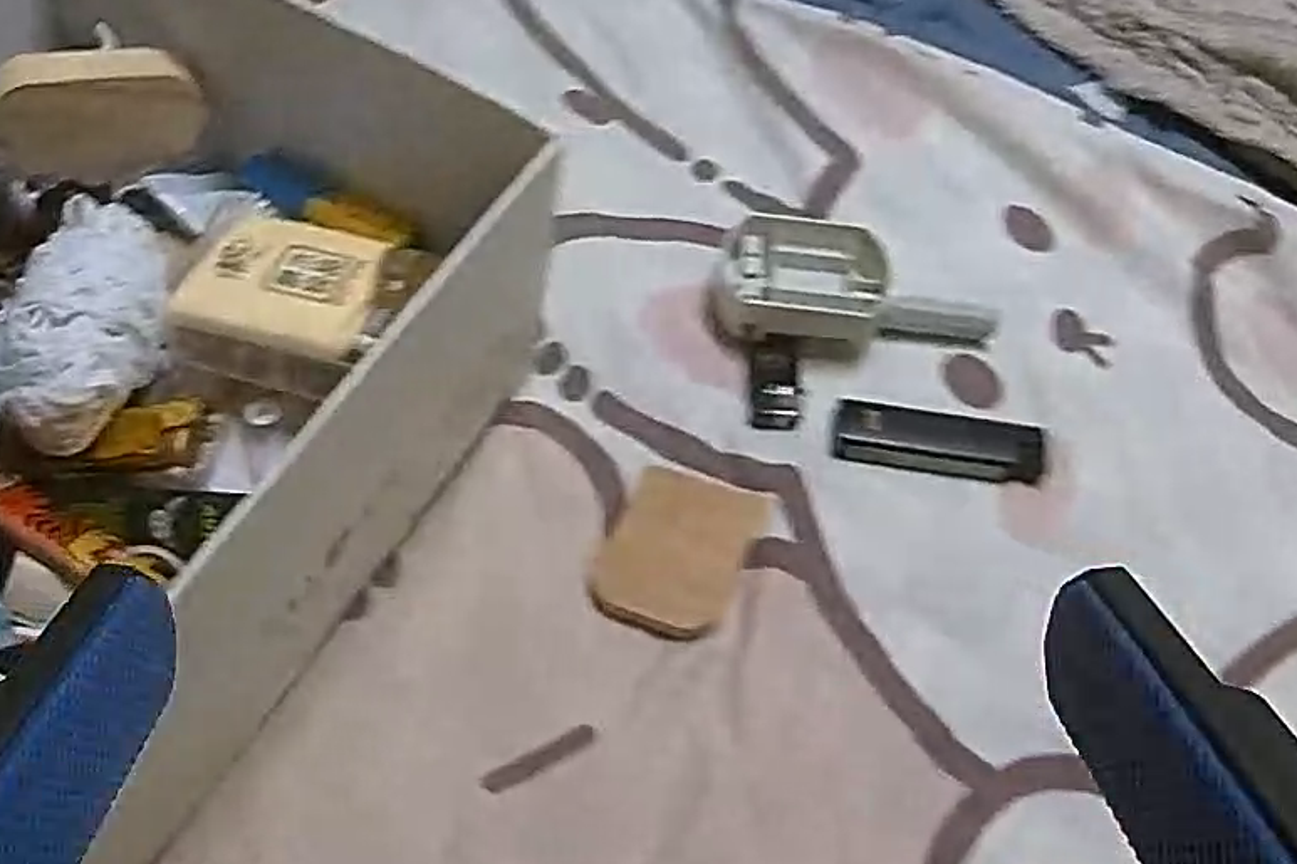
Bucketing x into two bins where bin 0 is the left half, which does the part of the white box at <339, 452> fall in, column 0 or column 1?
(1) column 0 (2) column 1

(1) column 0

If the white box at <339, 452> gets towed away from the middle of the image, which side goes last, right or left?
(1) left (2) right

(2) right

